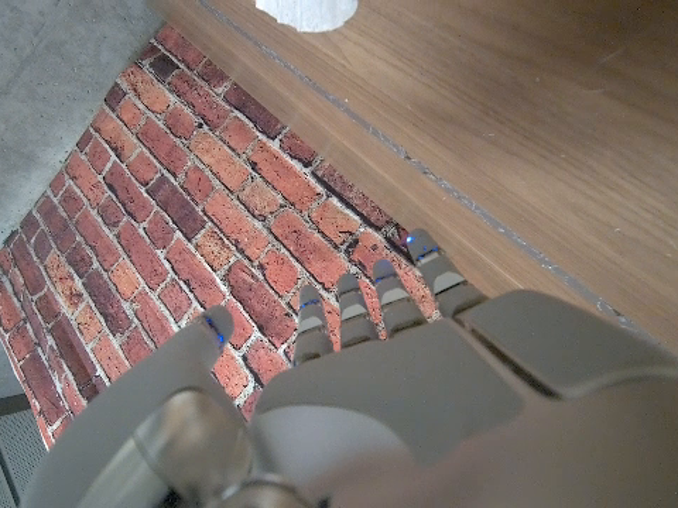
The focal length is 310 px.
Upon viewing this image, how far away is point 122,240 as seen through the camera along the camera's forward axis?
704 mm

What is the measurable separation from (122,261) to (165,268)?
0.441ft

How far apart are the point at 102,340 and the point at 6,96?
592 mm

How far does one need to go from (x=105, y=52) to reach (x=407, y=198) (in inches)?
35.40

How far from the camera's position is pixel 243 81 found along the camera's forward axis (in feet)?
2.07

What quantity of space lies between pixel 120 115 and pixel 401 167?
0.81 m

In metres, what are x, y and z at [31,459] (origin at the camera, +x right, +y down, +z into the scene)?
(-1.261, 0.778, 1.108)

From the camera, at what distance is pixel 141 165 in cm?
73.1

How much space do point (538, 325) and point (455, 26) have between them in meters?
0.15

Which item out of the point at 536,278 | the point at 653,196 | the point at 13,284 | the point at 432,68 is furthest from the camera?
the point at 13,284

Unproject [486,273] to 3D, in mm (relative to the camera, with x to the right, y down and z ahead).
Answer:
(189, 24, 444)

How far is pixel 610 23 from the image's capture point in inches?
4.71

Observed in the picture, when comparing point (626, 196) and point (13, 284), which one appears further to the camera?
point (13, 284)

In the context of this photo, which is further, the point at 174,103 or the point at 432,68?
the point at 174,103

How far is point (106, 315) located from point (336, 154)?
0.64 m

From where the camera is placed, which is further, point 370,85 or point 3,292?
point 3,292

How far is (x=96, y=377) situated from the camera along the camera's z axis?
2.134 ft

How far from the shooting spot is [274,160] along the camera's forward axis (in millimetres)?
664

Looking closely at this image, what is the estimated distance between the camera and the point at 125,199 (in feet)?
2.38

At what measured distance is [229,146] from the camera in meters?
0.69

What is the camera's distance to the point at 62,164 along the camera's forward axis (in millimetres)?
813

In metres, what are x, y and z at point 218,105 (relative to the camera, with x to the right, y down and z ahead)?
(-0.289, -0.324, 0.719)

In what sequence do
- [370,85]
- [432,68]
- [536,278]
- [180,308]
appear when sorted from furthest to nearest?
[180,308], [536,278], [370,85], [432,68]
